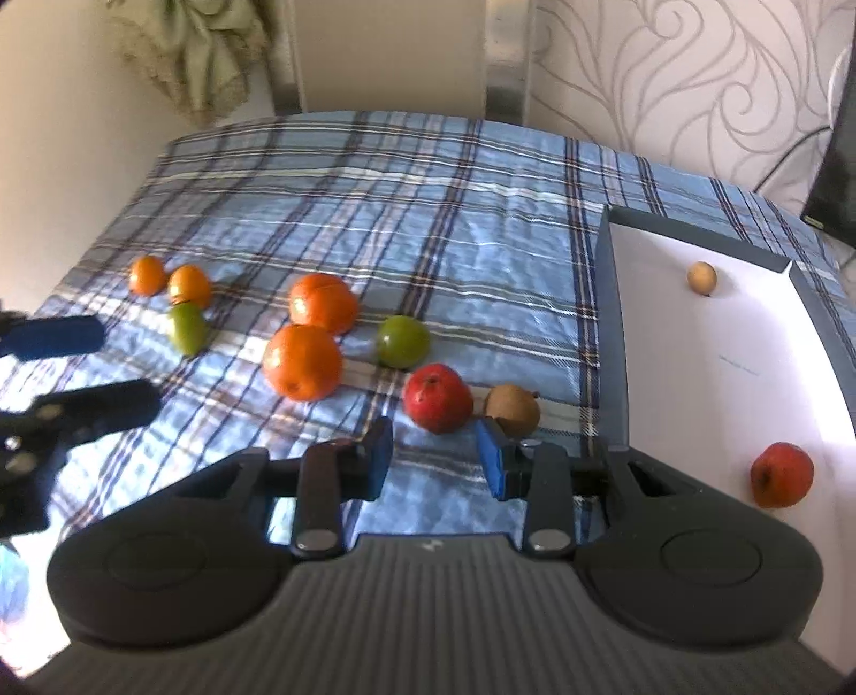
Versus the white board near <729, 372>, is the cloth near <197, 49> closer or farther in camera depth? -> Farther
In image coordinates, is the white board near <729, 372> located right or left of the red fruit near <438, 399>? -> Right
left or right: which way does the cloth near <197, 49> go to reach the red fruit near <438, 399>? -> Right
Does the width of the red fruit near <438, 399> fall short of 4.1 cm? Write 1 for yes and 0 for no. -> 1
Taking the cloth near <197, 49> as the reference, is the red fruit near <438, 399> closer or farther from the camera's point of view? -> Closer
Vertical direction only, in the image: which way is the red fruit near <438, 399> from the cloth near <197, 49>, up or down? -> Down
Which direction on screen, down or up, brings the white board near <729, 372> to the cloth near <197, 49>? -> Up
